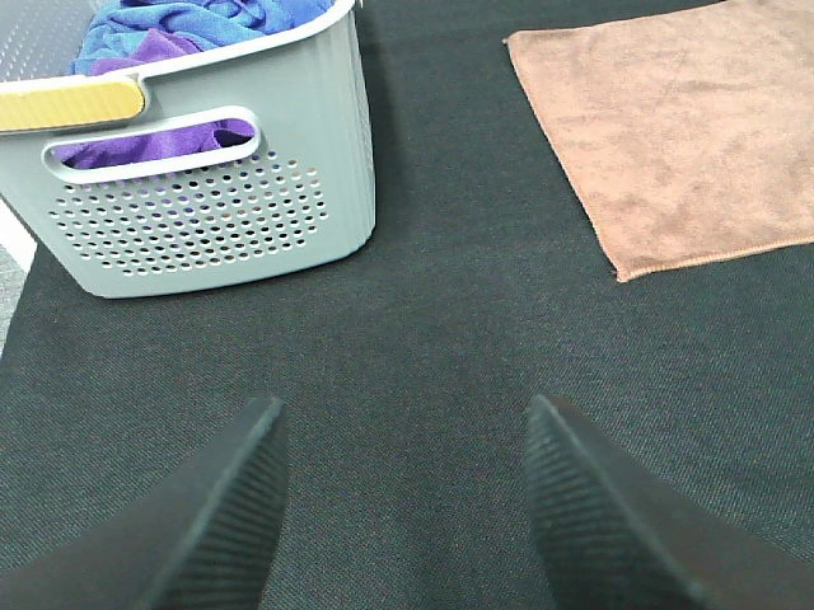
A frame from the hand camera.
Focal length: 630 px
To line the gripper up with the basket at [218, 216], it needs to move 12 cm left.
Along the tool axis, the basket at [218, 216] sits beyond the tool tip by 29 cm.
